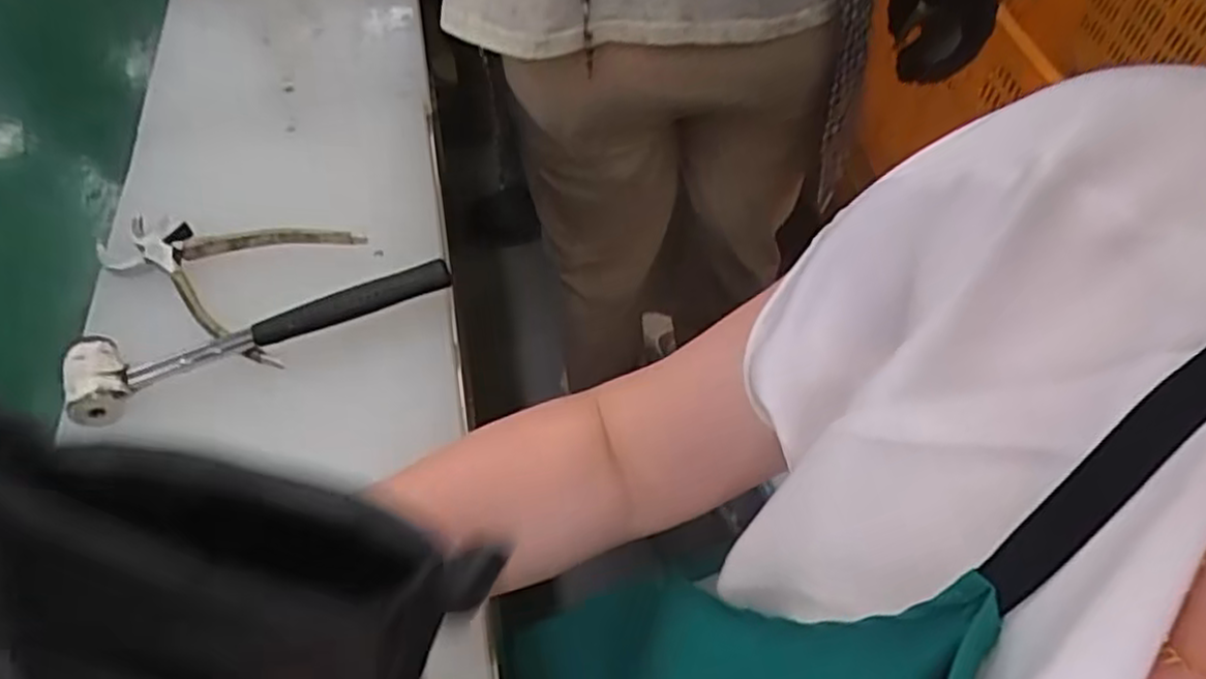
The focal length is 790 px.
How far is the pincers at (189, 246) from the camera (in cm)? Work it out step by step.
Edge pixels: (96, 244), (366, 243)
Real size across the view ≈ 19.0 cm
Size in pixels = √((366 - 96)² + (244 - 243)²) = 270 px
Distance from the camera = focal length · real size / size in pixels = 790 · 19.0 / 270 = 55.6 cm
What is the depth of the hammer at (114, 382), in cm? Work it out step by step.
Edge pixels: (62, 385), (448, 287)
Real size across the view ≈ 25.8 cm
Size in pixels = √((448 - 62)² + (385 - 287)²) = 398 px
Distance from the camera = focal length · real size / size in pixels = 790 · 25.8 / 398 = 51.2 cm
